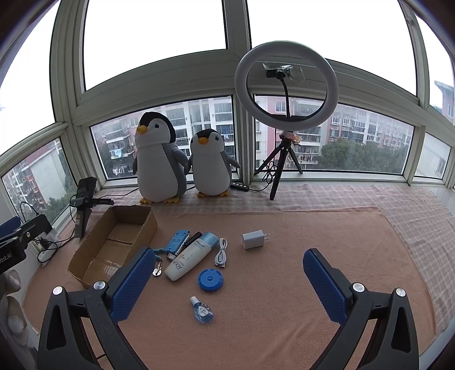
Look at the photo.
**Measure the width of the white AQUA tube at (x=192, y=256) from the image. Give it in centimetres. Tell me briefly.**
The width across the white AQUA tube at (x=192, y=256) works out to 4.5 centimetres.

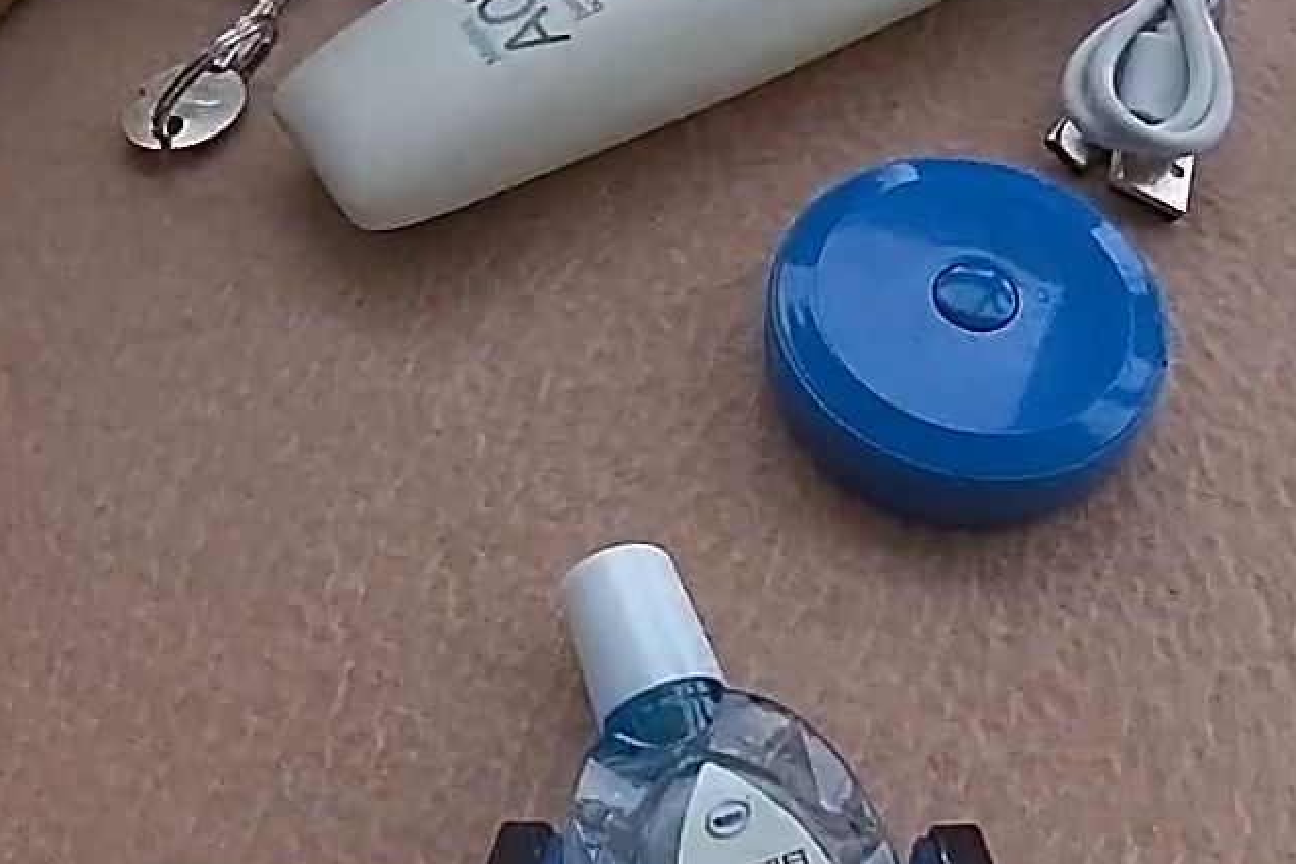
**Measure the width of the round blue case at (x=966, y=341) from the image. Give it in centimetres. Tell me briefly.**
The width across the round blue case at (x=966, y=341) works out to 4.9 centimetres.

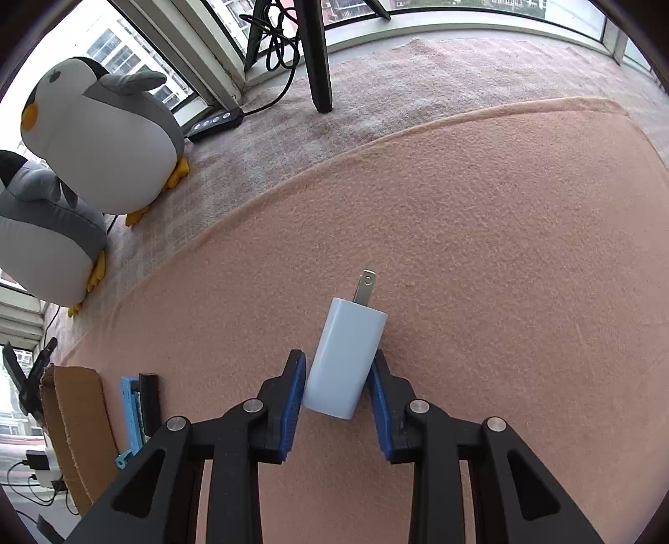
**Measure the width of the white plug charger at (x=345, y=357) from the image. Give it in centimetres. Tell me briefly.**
The width across the white plug charger at (x=345, y=357) works out to 2.3 centimetres.

